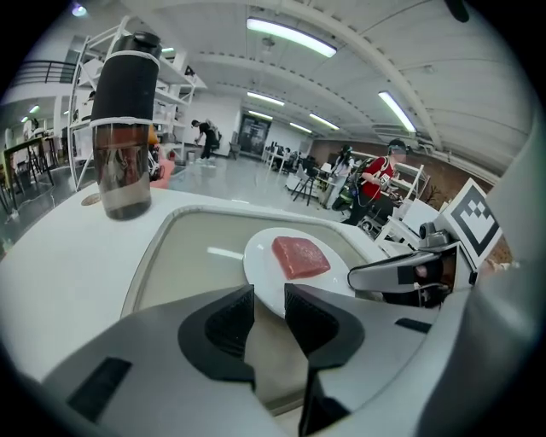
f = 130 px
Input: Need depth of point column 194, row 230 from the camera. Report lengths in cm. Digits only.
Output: 16.5
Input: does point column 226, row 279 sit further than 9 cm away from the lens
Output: yes
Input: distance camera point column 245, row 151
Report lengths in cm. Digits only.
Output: 508.0
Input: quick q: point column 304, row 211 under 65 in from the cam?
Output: no
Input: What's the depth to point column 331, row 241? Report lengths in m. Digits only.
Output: 0.255
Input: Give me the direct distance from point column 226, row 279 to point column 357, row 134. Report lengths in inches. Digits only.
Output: 222.9
